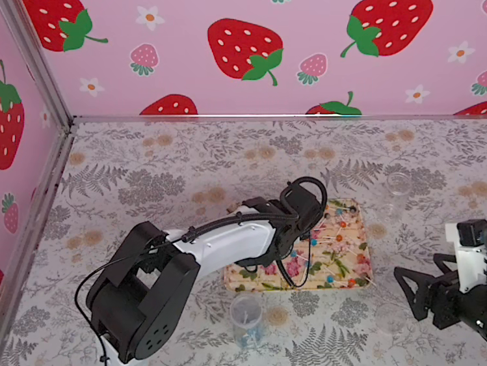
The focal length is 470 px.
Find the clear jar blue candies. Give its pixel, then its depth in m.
(248, 325), 0.791 m
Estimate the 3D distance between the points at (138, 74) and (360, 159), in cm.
58.3
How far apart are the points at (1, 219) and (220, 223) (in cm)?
63.1
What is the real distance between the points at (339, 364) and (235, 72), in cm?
69.8
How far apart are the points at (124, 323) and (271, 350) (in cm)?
42.3
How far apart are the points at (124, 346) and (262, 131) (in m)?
0.767
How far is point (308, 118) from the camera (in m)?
1.263
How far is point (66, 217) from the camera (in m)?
1.054
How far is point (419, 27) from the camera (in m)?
1.081
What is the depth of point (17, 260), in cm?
103.4
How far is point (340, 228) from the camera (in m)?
1.021
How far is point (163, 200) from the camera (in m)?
1.082
